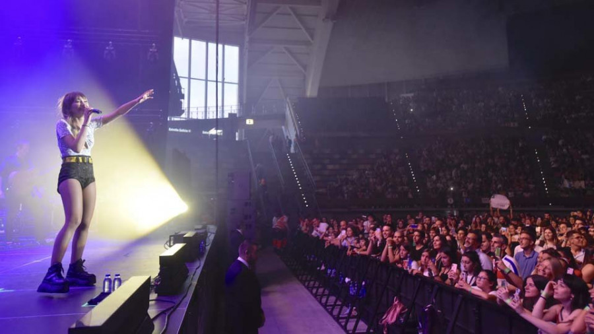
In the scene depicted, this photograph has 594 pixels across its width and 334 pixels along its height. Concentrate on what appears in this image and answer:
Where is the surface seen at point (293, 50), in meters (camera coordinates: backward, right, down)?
(-25.00, -0.24, -7.57)

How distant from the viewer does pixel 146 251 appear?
19.6 feet

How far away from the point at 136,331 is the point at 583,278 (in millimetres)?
4619

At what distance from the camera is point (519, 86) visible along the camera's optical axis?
24.0 meters

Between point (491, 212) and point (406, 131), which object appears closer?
point (491, 212)

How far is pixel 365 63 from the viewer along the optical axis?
24.7m

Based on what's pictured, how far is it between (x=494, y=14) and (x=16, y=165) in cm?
2541

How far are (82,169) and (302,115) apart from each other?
815 inches

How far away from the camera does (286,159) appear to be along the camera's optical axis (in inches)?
765

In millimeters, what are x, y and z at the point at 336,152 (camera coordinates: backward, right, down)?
(-20688, 2148, -763)

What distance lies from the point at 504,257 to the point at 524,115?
796 inches

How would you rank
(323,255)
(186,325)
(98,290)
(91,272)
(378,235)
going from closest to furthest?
(186,325) < (98,290) < (91,272) < (378,235) < (323,255)

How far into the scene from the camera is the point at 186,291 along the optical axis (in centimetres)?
314

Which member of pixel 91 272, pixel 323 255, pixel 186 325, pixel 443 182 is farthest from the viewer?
pixel 443 182

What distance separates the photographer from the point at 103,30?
952cm

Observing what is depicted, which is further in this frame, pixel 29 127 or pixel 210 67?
pixel 210 67

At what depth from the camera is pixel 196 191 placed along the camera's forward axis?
1675 cm

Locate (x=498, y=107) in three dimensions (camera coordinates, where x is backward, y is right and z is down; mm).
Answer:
(-22734, 11921, -3531)

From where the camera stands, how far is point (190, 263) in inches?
183

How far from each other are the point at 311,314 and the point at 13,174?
6.18m

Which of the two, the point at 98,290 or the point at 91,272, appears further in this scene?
the point at 91,272

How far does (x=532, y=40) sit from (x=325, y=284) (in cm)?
2246

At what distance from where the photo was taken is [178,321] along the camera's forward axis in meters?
2.35
